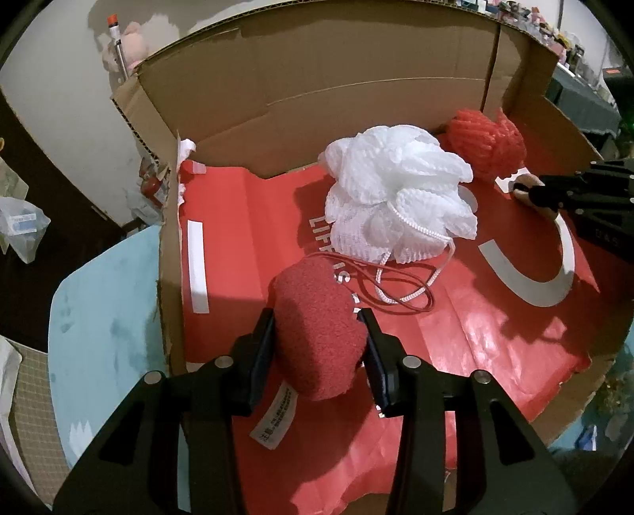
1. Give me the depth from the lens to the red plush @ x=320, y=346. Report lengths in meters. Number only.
0.085
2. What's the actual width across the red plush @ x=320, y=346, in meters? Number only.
0.035
